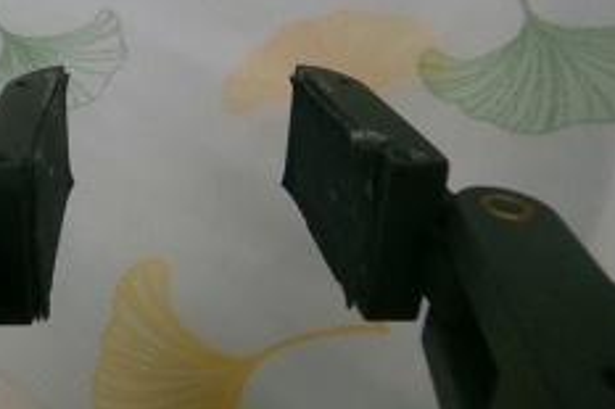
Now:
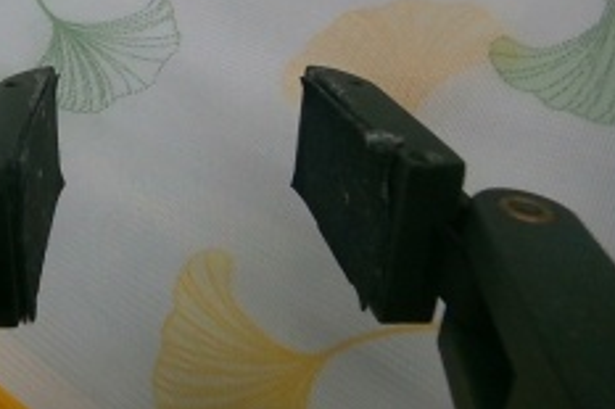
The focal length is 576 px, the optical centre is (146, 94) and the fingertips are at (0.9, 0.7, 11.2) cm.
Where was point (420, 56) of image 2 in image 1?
[355, 68]
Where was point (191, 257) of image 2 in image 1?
[130, 266]
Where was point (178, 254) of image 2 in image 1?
[119, 263]
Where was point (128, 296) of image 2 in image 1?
[70, 305]
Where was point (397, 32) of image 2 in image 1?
[333, 45]
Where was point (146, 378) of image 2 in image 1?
[86, 384]
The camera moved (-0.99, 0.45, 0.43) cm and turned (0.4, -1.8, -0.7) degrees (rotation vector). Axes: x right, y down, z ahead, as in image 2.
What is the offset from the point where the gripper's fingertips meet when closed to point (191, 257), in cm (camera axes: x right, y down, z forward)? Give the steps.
Match in image 1: (130, 266)
Lens distortion: small
Corrected for the turn = (130, 266) rotated by (-0.4, 1.8, 0.7) degrees = (146, 270)
Disparity in x = 146 - 191 = -45 px
Pixels from centre = 146 - 146 = 0 px
Depth = (focal length · move right - pixels from centre · move ahead) / disparity = (576 · (-0.99) - 0 · 0.43) / (-45) = (-570.24 - 0) / (-45) = -570.24 / (-45) = 12.7 cm
Right of the camera = (x - centre x) · depth / focal length = (191 - 146) · 12.7 / 576 = 1.0 cm
Down from the camera = (y - centre y) · depth / focal length = (257 - 94) · 12.7 / 576 = 3.6 cm
Offset = (right, down, depth) - fingertips = (1.0, 3.6, 12.7) - (0.9, 0.7, 11.2) = (0.1, 2.9, 1.5) cm
If I closed now, would that point be between the fingertips? no
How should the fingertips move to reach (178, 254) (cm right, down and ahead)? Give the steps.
Match in image 1: (119, 263)
Lens distortion: small
Corrected for the turn = (119, 263) rotated by (-0.4, 1.8, 0.7) degrees = (135, 267)
Disparity in x = 135 - 178 = -43 px
Pixels from centre = 135 - 146 = -11 px
Depth = (focal length · move right - pixels from centre · move ahead) / disparity = (576 · (-0.99) - (-11) · 0.43) / (-43) = (-570.24 - (-4.73)) / (-43) = -565.51 / (-43) = 13.2 cm
Right of the camera = (x - centre x) · depth / focal length = (178 - 146) · 13.2 / 576 = 0.7 cm
Down from the camera = (y - centre y) · depth / focal length = (254 - 94) · 13.2 / 576 = 3.7 cm
Offset = (right, down, depth) - fingertips = (0.7, 3.7, 13.2) - (0.9, 0.7, 11.2) = (-0.2, 3.0, 2.0) cm
If I closed now, would that point be between the fingertips? no
